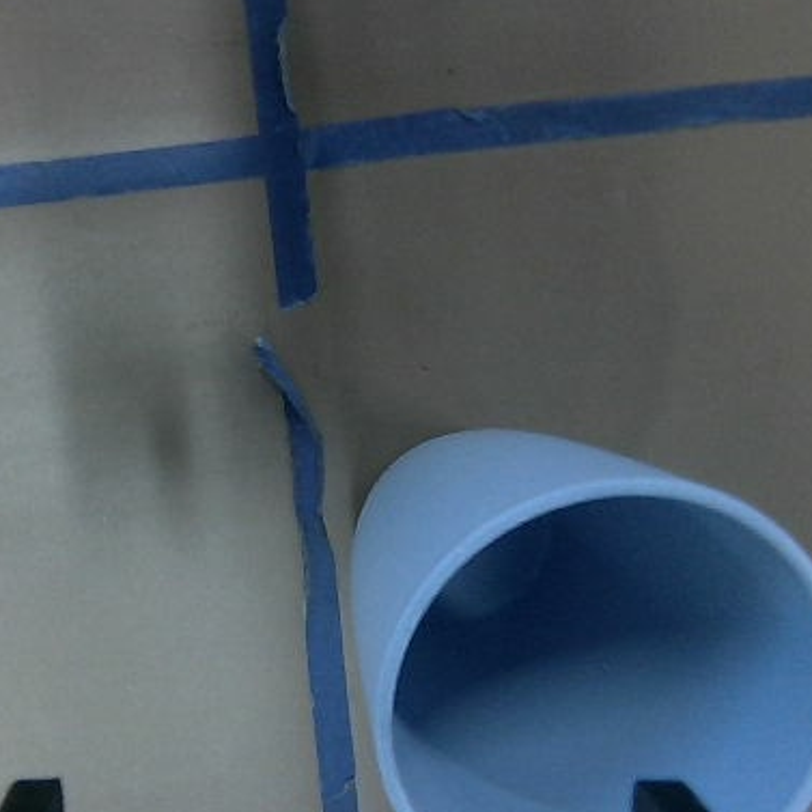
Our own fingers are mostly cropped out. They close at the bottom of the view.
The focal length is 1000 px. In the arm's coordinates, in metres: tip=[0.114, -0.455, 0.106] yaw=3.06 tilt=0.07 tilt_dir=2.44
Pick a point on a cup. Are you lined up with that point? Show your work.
Cup: at (582, 621)
Going straight down, the gripper lands at: (289, 603)
Offset right in the picture ≈ 0.071 m
Offset up in the picture ≈ 0.001 m
Picture right, in the arm's axes = (cos(yaw), sin(yaw)) = (cos(3.06), sin(3.06)) = (-0.997, 0.082)
Picture up, in the arm's axes = (-sin(yaw), cos(yaw)) = (-0.082, -0.997)
Move = offset right × picture right + offset up × picture up = 0.071 × (-0.997, 0.082) + 0.001 × (-0.082, -0.997) = (-0.071, 0.005) m
Target = tip + move = (0.114, -0.455) + (-0.071, 0.005) = (0.043, -0.450) m
Length of the move = √((-0.071)² + 0.005²) = 0.071 m
Lined up (within 0.02 m)? 0.071 ≥ 0.02, so no
